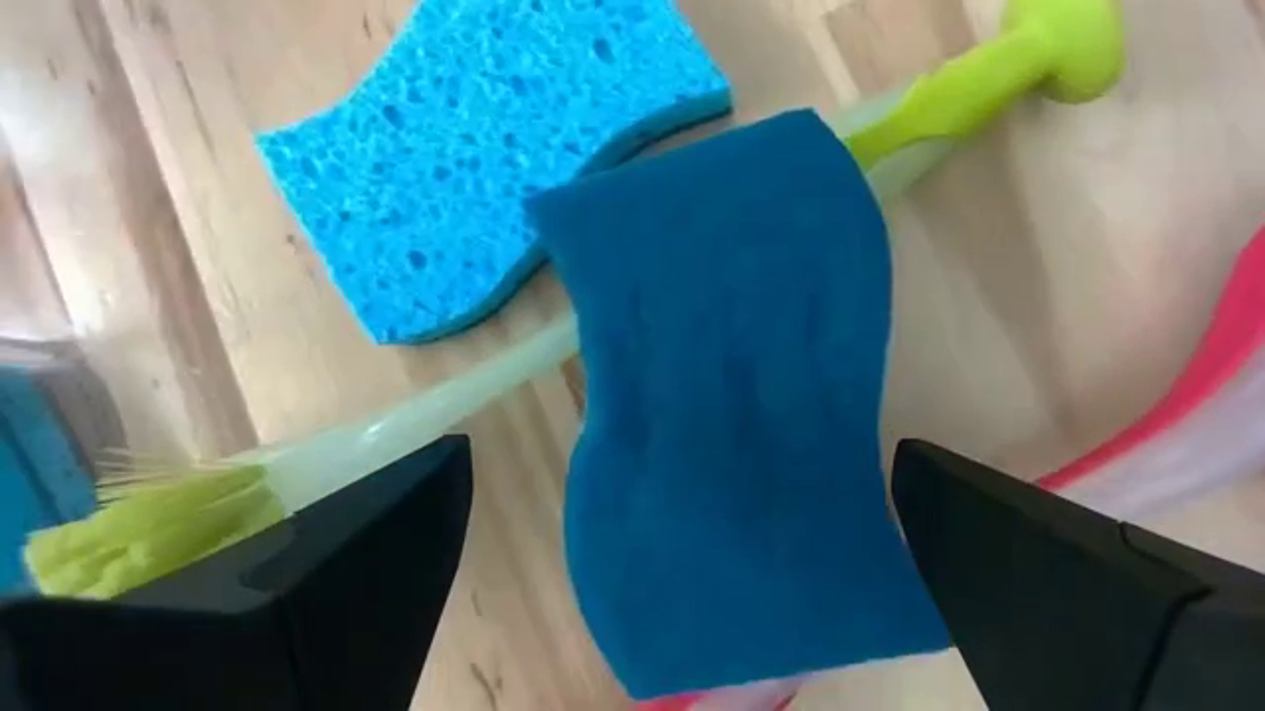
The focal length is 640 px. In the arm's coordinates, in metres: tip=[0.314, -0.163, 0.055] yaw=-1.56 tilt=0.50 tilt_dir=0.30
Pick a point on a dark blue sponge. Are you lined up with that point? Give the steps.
Dark blue sponge: pixel (742, 397)
Spot straight below the gripper: (700, 471)
Offset right in the image: about 0.008 m
Offset up in the image: about 0.014 m
Image right, in the arm's axes = (cos(yaw), sin(yaw)) = (cos(-1.56), sin(-1.56)) = (0.011, -1.000)
Image up, in the arm's axes = (-sin(yaw), cos(yaw)) = (1.000, 0.011)
Move = offset right * image right + offset up * image up = 0.008 * (0.011, -1.000) + 0.014 * (1.000, 0.011) = (0.014, -0.008) m
Target = tip + move = (0.314, -0.163) + (0.014, -0.008) = (0.328, -0.171) m
Length of the move = sqrt(0.014^2 + (-0.008)^2) = 0.016 m
Lined up (within 0.02 m)? 0.016 < 0.02, so yes
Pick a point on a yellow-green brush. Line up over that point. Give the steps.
Yellow-green brush: pixel (457, 403)
Spot straight below the gripper: (700, 471)
Offset right in the image: about -0.060 m
Offset up in the image: about 0.015 m
Image right, in the arm's axes = (cos(yaw), sin(yaw)) = (cos(-1.56), sin(-1.56)) = (0.011, -1.000)
Image up, in the arm's axes = (-sin(yaw), cos(yaw)) = (1.000, 0.011)
Move = offset right * image right + offset up * image up = -0.060 * (0.011, -1.000) + 0.015 * (1.000, 0.011) = (0.014, 0.060) m
Target = tip + move = (0.314, -0.163) + (0.014, 0.060) = (0.328, -0.103) m
Length of the move = sqrt(0.014^2 + 0.060^2) = 0.062 m
Already lined up (within 0.02 m)? 0.062 >= 0.02, so no
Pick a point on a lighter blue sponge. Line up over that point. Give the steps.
Lighter blue sponge: pixel (497, 139)
Spot straight below the gripper: (700, 471)
Offset right in the image: about -0.046 m
Offset up in the image: about 0.076 m
Image right, in the arm's axes = (cos(yaw), sin(yaw)) = (cos(-1.56), sin(-1.56)) = (0.011, -1.000)
Image up, in the arm's axes = (-sin(yaw), cos(yaw)) = (1.000, 0.011)
Move = offset right * image right + offset up * image up = -0.046 * (0.011, -1.000) + 0.076 * (1.000, 0.011) = (0.075, 0.047) m
Target = tip + move = (0.314, -0.163) + (0.075, 0.047) = (0.389, -0.116) m
Length of the move = sqrt(0.075^2 + 0.047^2) = 0.089 m
Already lined up (within 0.02 m)? 0.089 >= 0.02, so no
